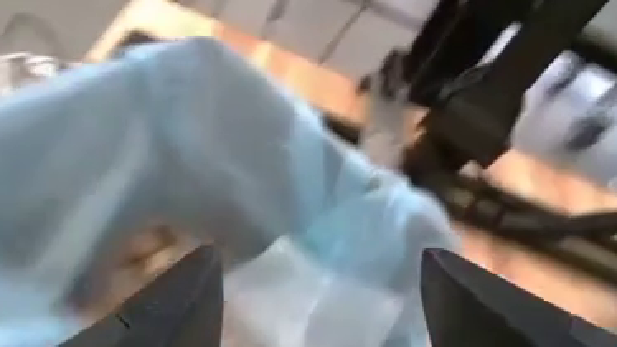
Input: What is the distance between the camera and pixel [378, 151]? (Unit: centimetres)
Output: 63.4 centimetres
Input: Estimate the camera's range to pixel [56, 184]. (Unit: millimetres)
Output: 262 millimetres
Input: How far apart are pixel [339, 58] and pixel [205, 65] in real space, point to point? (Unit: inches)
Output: 80.2 inches
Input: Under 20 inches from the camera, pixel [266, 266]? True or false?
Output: true
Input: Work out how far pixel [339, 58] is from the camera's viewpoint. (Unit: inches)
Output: 90.1 inches
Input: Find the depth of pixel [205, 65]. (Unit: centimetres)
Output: 30.6 centimetres
